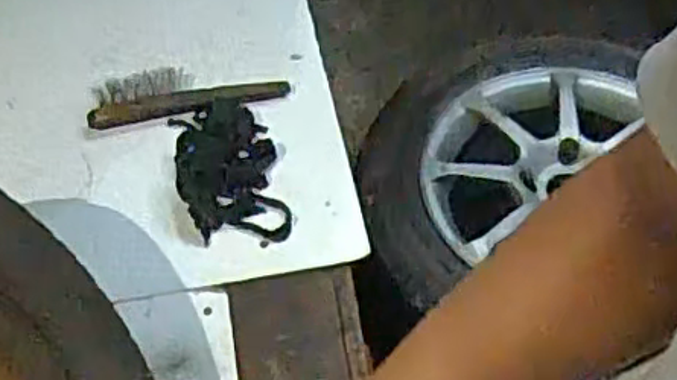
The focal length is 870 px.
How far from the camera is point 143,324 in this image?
2.501ft

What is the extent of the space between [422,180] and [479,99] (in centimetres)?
17.1

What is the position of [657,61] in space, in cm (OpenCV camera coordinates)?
(12.3, -5.0, 35.7)

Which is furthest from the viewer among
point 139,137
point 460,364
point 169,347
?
point 139,137

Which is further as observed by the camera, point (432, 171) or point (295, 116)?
point (432, 171)

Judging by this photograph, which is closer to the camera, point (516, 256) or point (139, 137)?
point (516, 256)

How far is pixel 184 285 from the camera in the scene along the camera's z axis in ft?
2.571

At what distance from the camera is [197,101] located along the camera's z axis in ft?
2.877

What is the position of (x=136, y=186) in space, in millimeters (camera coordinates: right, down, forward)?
(-200, -4, 846)

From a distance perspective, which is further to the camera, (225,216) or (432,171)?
(432,171)

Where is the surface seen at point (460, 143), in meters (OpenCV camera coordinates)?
(0.166, -0.065, 1.244)

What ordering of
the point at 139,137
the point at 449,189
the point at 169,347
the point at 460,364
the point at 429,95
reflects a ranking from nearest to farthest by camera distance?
the point at 460,364 < the point at 169,347 < the point at 139,137 < the point at 449,189 < the point at 429,95

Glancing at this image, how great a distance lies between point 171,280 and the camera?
785mm

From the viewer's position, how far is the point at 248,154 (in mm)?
849

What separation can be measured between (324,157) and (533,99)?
0.513 metres

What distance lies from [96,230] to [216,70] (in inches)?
8.71

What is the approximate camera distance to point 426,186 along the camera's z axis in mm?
1193

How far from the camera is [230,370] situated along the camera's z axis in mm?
738

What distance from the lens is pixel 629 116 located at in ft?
4.159

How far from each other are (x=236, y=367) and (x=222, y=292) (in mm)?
71

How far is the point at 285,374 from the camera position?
2.438 feet

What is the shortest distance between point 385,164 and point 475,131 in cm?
13.7

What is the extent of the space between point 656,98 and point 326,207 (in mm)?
491
